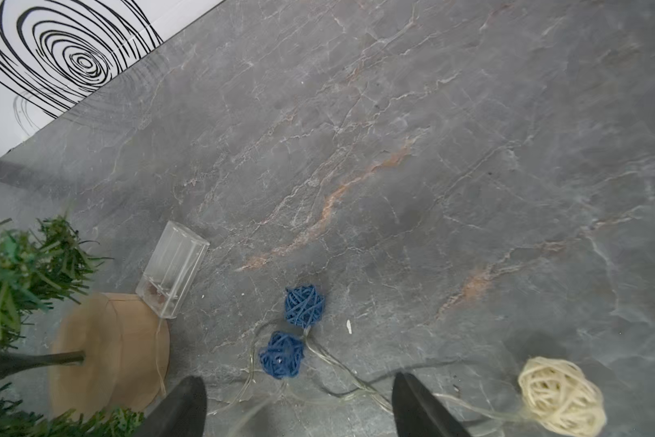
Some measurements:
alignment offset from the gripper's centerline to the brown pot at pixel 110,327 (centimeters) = 16.5 left / 8.6 down
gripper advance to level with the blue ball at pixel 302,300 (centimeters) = 9.0
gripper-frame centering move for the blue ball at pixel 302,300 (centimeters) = 0.1 right / 3.8 down
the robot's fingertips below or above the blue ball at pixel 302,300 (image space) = below
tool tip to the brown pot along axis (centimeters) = 11.3
